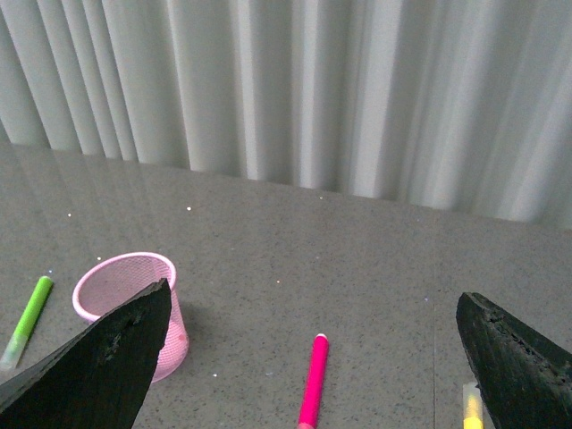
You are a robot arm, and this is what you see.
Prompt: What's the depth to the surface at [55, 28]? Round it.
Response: The depth is 70 cm.

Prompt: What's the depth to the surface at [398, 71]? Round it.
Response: The depth is 56 cm.

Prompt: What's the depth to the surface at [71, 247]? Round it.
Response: The depth is 54 cm.

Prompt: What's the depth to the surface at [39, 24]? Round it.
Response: The depth is 72 cm.

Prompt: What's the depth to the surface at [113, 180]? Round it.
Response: The depth is 72 cm.

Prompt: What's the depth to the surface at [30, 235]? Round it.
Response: The depth is 56 cm.

